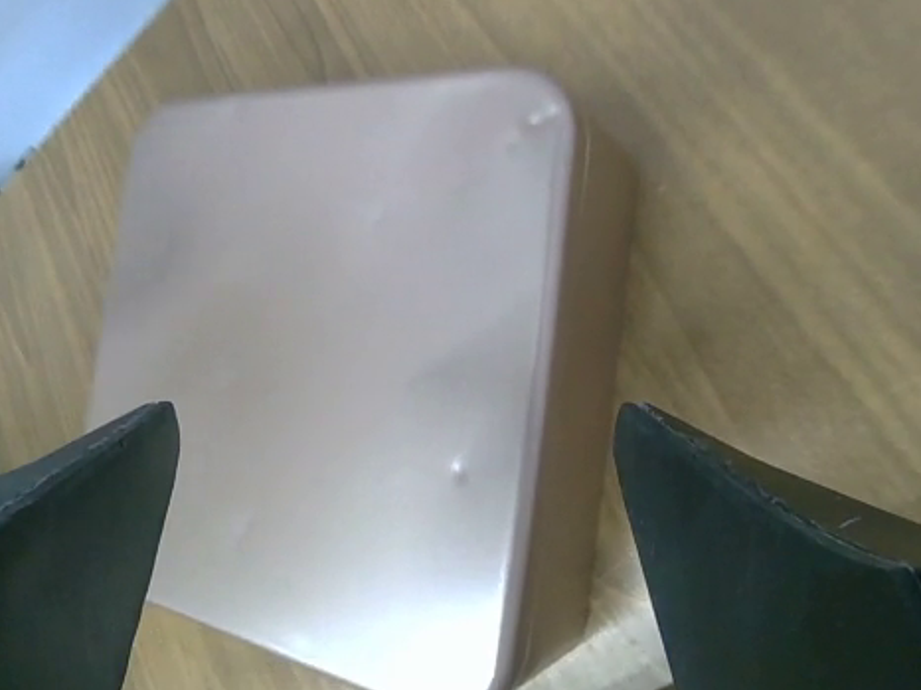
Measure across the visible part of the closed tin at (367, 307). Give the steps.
True span ≈ 17.4 cm
Endpoints: (315, 670), (401, 79)
Span in the image = √((401 − 315)² + (670 − 79)²) = 597 px
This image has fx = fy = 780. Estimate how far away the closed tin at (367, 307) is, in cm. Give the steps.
Distance = focal length × true span ÷ span in the image = 780 × 17.4 ÷ 597 = 22.7 cm
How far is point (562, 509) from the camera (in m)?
0.212
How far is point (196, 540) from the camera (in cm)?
24.7
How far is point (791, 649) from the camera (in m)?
0.083
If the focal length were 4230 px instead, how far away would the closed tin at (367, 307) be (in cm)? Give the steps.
Distance = focal length × true span ÷ span in the image = 4230 × 17.4 ÷ 597 = 123.3 cm
